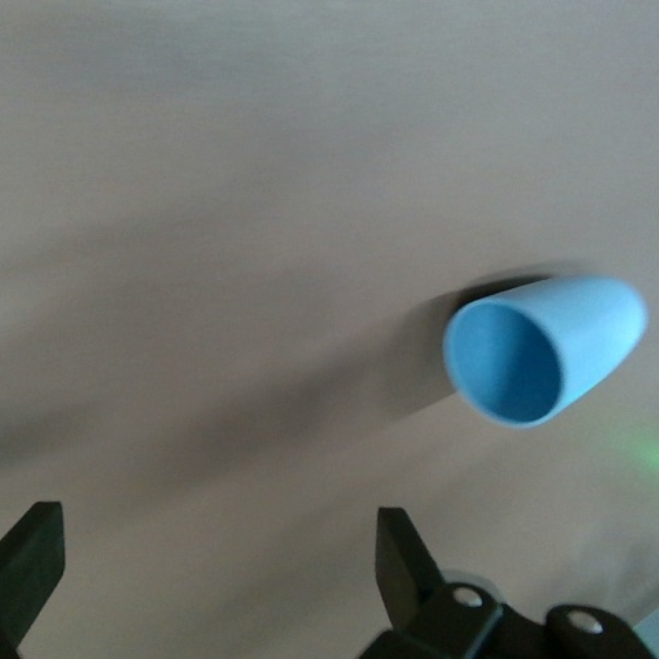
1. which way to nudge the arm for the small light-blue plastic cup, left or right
right
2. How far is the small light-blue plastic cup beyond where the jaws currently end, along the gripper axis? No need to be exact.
about 164 mm
